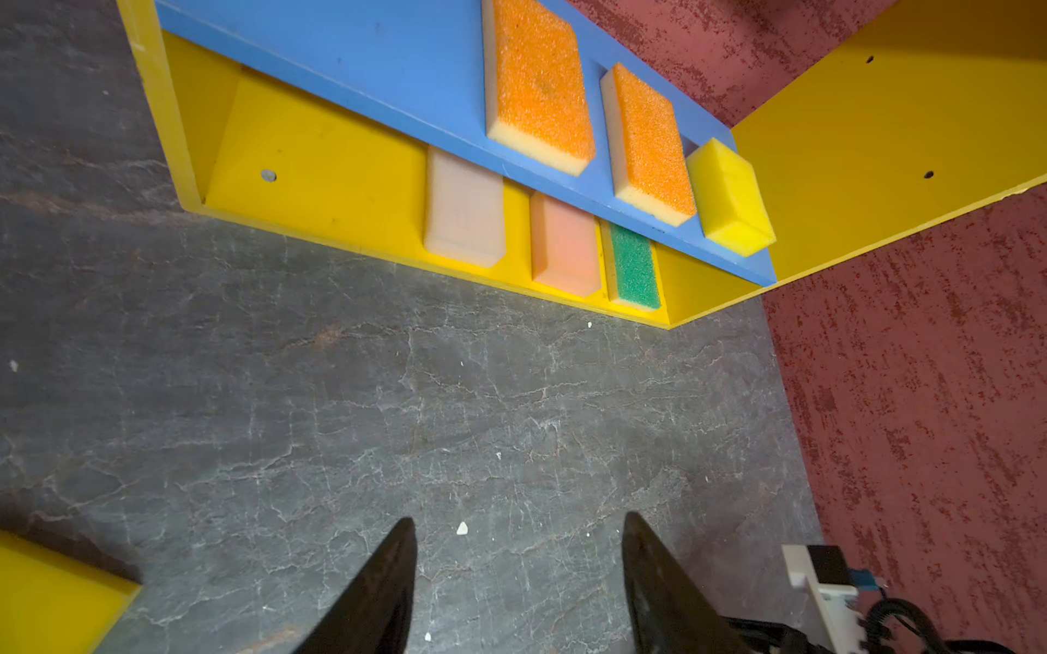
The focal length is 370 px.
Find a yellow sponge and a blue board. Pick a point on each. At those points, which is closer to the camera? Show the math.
Yellow sponge: pixel (736, 223), depth ≈ 31.2 cm
Blue board: pixel (390, 58), depth ≈ 19.7 cm
Compare the depths: 19.7 < 31.2
Closer: blue board
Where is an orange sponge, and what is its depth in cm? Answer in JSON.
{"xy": [540, 123], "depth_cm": 21.7}
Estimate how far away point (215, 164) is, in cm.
25.6
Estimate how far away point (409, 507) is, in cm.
26.6
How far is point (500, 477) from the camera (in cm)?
31.1
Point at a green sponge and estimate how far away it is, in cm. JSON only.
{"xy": [627, 248], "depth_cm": 45.6}
